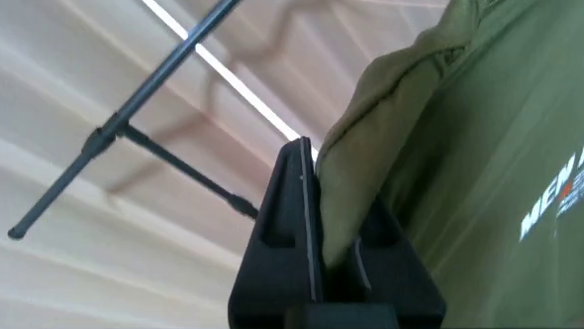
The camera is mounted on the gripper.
Am I right that the surface at (42, 11) is closer to the camera than the surface at (1, 283), or not? (yes/no)
yes
Which is closer to the camera if you compare the surface at (73, 55) and the surface at (201, 116)?
surface at (73, 55)
Please tell me the depth of the surface at (125, 88) as seen from the camera. (Unit: cm) Just the number.
65.1
